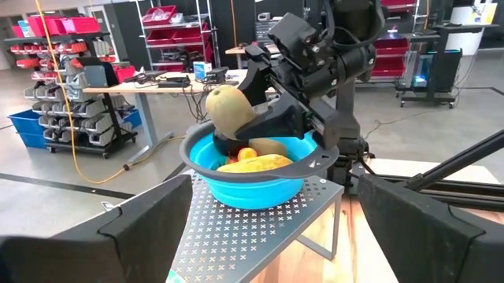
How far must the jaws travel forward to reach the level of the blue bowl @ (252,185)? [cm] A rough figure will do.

16 centimeters ahead.

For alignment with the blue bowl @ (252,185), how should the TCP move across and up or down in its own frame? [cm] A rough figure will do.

It's 1 centimeter to the left and 9 centimeters down.

